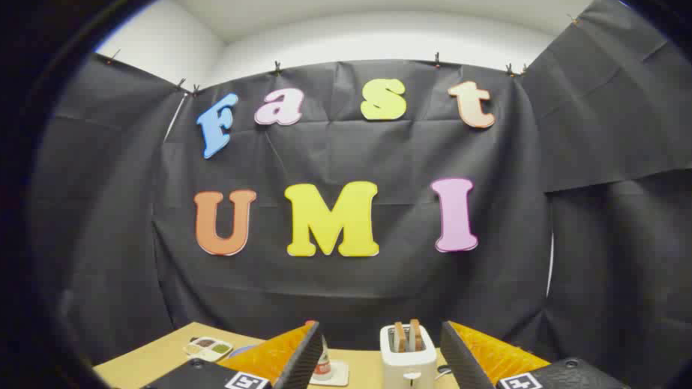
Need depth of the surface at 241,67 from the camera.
1.181 meters

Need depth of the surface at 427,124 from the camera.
0.892 meters

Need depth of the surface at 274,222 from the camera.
0.901 meters

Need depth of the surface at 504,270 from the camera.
0.712 meters

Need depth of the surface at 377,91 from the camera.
0.959 meters

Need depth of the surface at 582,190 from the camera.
0.509 meters

